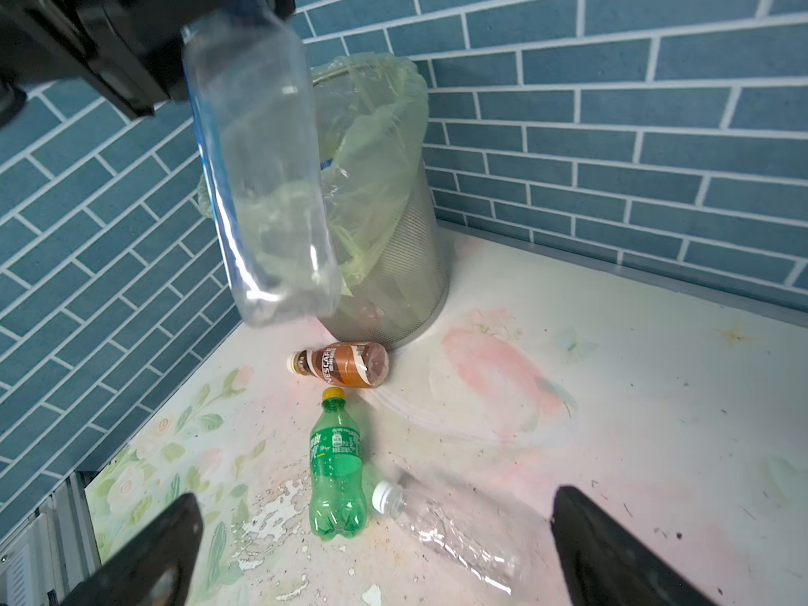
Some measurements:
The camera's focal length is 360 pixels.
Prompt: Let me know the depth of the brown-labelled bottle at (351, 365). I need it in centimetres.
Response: Somewhere near 46.7 cm.

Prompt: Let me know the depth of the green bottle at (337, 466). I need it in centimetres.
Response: Somewhere near 40.0 cm.

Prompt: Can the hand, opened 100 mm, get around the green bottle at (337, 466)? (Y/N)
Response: Y

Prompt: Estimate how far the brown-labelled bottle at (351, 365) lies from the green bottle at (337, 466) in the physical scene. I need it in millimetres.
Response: Close to 117 mm.

